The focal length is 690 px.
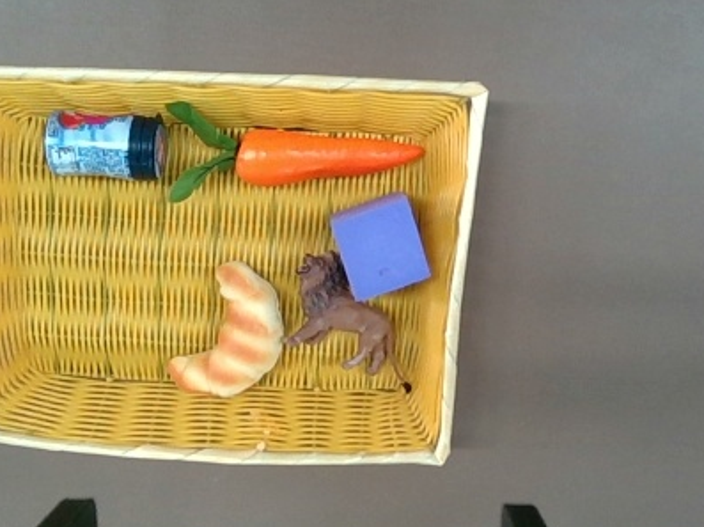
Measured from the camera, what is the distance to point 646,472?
0.609 m

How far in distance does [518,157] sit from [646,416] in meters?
0.256

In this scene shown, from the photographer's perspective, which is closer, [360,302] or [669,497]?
[360,302]

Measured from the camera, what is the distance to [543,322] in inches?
22.80

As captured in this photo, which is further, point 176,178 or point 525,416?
point 525,416

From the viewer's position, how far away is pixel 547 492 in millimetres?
612

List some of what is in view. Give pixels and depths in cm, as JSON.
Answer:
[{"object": "yellow basket", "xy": [203, 82], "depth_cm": 47.1}]

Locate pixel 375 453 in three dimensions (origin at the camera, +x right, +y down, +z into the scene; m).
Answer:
(0.018, 0.148, 0.534)

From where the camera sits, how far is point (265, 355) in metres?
0.545

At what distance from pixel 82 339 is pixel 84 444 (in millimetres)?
91

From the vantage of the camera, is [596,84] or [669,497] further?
[669,497]

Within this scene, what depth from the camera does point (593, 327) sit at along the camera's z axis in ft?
1.905

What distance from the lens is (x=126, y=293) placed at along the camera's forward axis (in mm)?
569

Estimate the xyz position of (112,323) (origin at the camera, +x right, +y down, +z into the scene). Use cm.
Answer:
(-20.1, 5.1, 57.4)

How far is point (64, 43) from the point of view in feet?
1.739

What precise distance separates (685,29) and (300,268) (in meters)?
0.354

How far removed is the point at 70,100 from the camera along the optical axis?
49.7 centimetres

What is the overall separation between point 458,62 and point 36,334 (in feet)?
1.355
